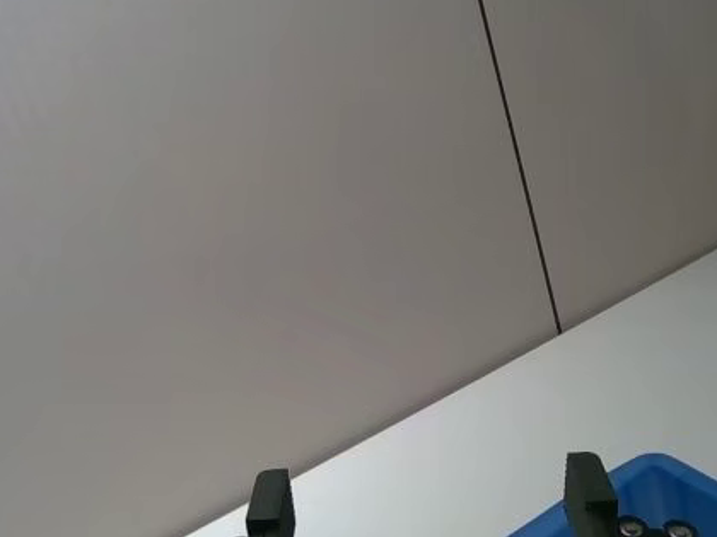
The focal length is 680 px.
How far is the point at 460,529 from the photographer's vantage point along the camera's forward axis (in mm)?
440

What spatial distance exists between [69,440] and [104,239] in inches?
5.62

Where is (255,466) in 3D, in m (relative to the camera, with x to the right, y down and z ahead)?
(-0.081, 0.157, 0.540)

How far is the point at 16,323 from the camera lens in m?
0.452

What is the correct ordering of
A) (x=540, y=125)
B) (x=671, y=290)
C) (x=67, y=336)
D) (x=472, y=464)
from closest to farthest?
(x=67, y=336) < (x=472, y=464) < (x=540, y=125) < (x=671, y=290)

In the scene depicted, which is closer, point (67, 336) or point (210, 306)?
point (67, 336)

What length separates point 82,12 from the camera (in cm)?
44.4

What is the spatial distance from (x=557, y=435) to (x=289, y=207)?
266 millimetres

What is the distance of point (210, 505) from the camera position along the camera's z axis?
529mm

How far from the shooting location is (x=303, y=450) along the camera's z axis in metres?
0.556

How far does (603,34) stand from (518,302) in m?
0.260

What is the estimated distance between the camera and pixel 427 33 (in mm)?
541

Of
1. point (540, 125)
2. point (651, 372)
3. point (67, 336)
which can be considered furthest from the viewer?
point (540, 125)

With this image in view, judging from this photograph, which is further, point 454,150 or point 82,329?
point 454,150

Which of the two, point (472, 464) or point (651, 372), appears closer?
point (472, 464)

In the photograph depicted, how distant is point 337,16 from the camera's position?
0.511m

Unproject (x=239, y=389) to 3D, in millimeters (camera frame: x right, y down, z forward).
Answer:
(-91, 93, 525)

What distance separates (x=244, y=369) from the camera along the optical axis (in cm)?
52.4

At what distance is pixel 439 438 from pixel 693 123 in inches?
16.35

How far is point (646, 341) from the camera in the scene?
1.909 feet

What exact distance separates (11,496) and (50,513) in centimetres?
2.9

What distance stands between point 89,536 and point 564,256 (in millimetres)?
461

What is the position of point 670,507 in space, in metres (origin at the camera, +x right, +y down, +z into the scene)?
(0.159, 0.122, 0.335)
